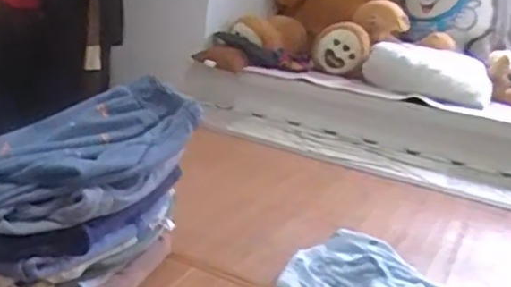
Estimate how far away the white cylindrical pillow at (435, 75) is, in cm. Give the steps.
Edges: (364, 62), (492, 89)
Actual size ≈ 37.2 cm
Apparent size = √((492 - 364)² + (89 - 62)²) = 131 px
Focal length ≈ 610 px
Distance = focal length × actual size / apparent size = 610 × 37.2 / 131 = 173.2 cm
